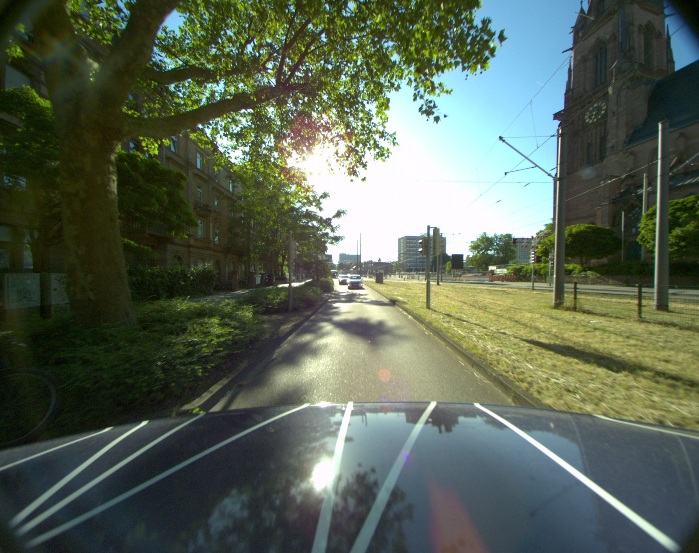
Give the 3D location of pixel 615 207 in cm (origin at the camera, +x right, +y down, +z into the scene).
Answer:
(3879, -1052, 3595)

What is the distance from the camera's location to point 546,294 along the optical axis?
16415 mm

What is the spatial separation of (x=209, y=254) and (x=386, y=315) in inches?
983

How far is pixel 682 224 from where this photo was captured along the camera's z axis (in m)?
20.5

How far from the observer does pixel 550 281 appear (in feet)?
99.1

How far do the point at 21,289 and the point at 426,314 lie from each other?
39.6 feet

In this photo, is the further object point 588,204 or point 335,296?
point 588,204

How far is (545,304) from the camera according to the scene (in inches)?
451

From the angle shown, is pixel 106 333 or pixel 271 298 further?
pixel 271 298

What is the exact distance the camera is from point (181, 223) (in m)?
11.2

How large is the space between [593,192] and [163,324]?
205 ft

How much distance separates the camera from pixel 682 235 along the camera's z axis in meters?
19.8

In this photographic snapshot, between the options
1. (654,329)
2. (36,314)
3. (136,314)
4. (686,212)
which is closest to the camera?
(136,314)

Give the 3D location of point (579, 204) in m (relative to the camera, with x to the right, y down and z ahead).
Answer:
(42.20, -13.72, 45.35)

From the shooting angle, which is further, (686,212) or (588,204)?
(588,204)

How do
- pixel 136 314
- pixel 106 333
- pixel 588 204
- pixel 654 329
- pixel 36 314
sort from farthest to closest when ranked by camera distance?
pixel 588 204 > pixel 36 314 > pixel 654 329 > pixel 136 314 > pixel 106 333

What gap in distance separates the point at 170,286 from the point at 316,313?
8429 mm

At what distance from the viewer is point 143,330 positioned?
13.4 ft

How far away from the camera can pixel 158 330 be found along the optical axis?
13.6 feet

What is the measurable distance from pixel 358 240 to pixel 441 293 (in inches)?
1705

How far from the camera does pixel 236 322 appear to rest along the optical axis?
16.0 feet

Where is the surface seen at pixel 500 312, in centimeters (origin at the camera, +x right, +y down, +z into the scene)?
(583, 128, 956)

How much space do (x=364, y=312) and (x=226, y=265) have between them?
1055 inches
